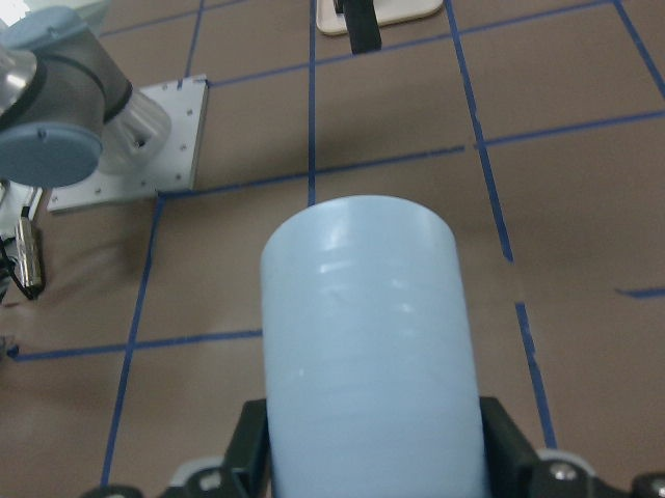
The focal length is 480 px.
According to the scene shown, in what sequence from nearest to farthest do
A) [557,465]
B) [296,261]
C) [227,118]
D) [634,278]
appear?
[557,465], [296,261], [634,278], [227,118]

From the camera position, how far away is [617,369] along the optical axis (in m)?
0.477

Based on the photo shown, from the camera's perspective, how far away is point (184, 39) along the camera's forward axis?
3.124 ft

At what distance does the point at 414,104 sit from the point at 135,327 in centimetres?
50.6

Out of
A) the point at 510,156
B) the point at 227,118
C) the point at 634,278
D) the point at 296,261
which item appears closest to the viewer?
the point at 296,261

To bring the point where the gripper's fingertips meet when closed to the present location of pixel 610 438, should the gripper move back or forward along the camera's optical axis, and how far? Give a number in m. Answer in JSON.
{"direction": "forward", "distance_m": 0.290}

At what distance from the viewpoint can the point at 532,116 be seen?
2.145 ft

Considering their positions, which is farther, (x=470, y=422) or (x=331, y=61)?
(x=331, y=61)

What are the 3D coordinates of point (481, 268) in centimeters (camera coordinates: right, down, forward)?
(16.8, 2.6, 56.4)

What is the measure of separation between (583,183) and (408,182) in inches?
8.42

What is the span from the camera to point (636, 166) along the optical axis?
1.902 ft

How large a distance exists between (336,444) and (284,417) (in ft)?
0.060

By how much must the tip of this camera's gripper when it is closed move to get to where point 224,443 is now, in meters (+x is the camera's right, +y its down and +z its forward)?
(-0.137, 0.161, 0.377)

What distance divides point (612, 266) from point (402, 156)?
297 mm

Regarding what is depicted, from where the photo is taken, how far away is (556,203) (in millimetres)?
581

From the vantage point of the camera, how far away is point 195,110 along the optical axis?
0.820 meters

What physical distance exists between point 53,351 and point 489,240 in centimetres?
59.8

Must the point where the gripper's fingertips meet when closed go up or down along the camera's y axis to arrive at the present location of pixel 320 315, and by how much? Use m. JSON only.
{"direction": "up", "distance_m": 0.041}

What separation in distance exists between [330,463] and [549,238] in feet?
1.682

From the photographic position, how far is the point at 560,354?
19.56 inches

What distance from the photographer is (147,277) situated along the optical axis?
2.227 ft

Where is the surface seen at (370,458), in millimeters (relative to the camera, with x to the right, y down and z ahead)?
(8, 52, 117)

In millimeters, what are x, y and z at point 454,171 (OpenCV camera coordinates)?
(155, -99, 641)

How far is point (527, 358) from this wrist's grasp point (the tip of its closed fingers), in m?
0.396

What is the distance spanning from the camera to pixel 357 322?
0.424ft

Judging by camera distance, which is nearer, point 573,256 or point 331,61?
point 573,256
